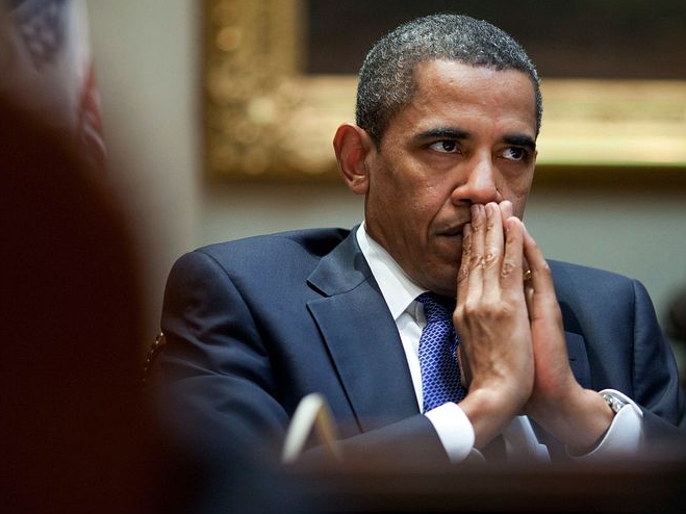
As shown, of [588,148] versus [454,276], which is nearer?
[454,276]

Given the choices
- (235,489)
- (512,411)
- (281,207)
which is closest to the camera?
(235,489)

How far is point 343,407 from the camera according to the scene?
15.8ft

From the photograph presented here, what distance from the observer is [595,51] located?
939 centimetres

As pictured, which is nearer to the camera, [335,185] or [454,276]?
[454,276]

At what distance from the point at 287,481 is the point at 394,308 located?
351 centimetres

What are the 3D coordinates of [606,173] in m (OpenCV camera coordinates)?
(1.06, -0.34, 9.27)

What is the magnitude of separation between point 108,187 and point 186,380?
342 cm

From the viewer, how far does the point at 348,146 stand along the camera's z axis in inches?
223

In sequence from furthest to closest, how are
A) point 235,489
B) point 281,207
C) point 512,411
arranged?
1. point 281,207
2. point 512,411
3. point 235,489

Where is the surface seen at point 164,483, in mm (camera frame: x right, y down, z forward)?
(-113, 144, 1474)

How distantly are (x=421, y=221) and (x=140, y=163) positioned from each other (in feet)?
12.9

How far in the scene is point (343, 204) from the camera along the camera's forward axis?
918 cm

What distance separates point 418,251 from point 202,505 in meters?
3.70

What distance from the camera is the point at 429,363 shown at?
5.04m

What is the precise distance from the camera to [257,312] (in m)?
4.95

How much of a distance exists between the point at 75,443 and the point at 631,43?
831cm

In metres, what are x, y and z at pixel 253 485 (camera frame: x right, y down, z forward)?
(-0.06, 0.16, 1.66)

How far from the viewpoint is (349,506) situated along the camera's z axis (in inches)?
71.5

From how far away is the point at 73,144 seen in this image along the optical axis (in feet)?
4.12

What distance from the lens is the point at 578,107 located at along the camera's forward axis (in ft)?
30.4

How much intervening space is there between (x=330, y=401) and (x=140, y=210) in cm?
355

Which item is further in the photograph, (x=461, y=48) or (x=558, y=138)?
(x=558, y=138)
